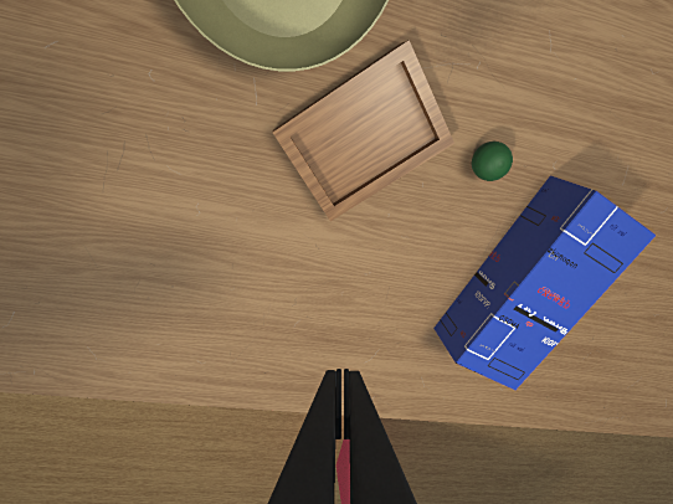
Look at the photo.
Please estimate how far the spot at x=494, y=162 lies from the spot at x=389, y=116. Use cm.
7.7
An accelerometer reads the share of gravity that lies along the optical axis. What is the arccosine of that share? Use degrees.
23
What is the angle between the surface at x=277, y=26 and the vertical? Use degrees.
90
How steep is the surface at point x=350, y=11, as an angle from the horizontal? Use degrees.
53
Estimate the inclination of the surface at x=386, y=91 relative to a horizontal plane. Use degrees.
0
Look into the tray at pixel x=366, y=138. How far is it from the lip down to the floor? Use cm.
0.8
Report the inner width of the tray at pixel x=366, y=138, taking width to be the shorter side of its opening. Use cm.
5.4
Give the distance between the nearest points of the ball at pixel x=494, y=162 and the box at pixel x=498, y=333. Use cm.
4.1
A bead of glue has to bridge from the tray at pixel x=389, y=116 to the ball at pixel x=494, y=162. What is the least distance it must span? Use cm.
1.9
